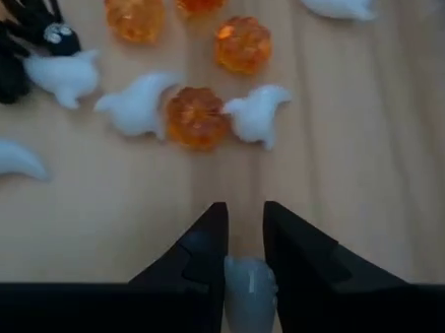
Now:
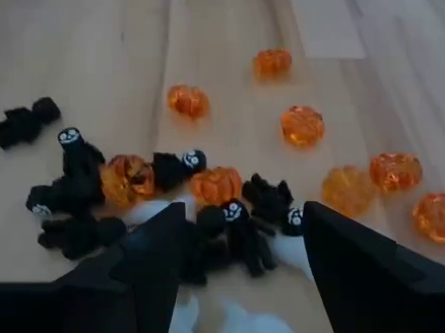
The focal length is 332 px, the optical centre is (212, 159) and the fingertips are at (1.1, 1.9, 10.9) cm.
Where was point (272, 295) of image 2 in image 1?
[26, 123]
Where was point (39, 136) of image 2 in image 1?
out of view
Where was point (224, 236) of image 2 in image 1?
out of view
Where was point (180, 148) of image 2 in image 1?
out of view
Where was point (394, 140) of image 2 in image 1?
out of view
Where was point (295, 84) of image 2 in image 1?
out of view
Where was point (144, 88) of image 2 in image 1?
out of view
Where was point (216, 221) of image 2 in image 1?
out of view
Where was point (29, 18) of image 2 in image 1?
out of view
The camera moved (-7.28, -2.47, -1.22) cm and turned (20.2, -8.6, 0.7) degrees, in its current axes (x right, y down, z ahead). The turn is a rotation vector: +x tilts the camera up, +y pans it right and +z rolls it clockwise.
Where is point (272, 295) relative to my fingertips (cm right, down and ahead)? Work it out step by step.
Match in image 1: (26, 123)
Lens distortion: small
Without the rotation = (26, 123) rotated by (-20.2, 8.6, -0.7) degrees = (84, 242)
Parallax in x = 84 - 272 = -188 px
Pixels from centre = 84 - 212 = -128 px
Depth = (focal length * move right - pixels from centre * move ahead) / parallax = (332 * (-7.28) - (-128) * (-1.22)) / (-188) = (-2416.96 - 156.16) / (-188) = -2573.12 / (-188) = 13.7 cm
Right of the camera = (x - centre x) * depth / focal length = (272 - 212) * 13.7 / 332 = 2.5 cm
Down from the camera = (y - centre y) * depth / focal length = (295 - 159) * 13.7 / 332 = 5.6 cm
From the fingertips = (right, down, depth) - fingertips = (2.5, 5.6, 13.7) - (1.1, 1.9, 10.9) = (1.4, 3.7, 2.8) cm
Between the fingers? no
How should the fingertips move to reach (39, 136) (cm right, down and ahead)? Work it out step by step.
Match in image 1: out of view, so can't triangulate
Depth by eye ~ 18.4 cm
Right of the camera = (x - centre x) * depth / focal length = (39 - 212) * 18.4 / 332 = -9.6 cm
Down from the camera = (y - centre y) * depth / focal length = (136 - 159) * 18.4 / 332 = -1.3 cm
From the fingertips = (right, down, depth) - fingertips = (-9.6, -1.3, 18.4) - (1.1, 1.9, 10.9) = (-10.7, -3.2, 7.5) cm
Between the fingers? no
